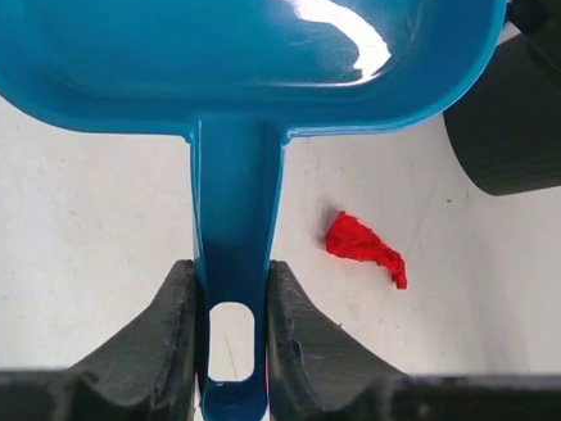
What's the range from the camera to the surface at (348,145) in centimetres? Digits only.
56.8
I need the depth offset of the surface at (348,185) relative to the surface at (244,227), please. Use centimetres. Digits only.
43.0
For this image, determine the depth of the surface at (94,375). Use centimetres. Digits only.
7.4
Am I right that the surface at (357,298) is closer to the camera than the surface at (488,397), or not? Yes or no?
No.
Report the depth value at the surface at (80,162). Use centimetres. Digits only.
36.7
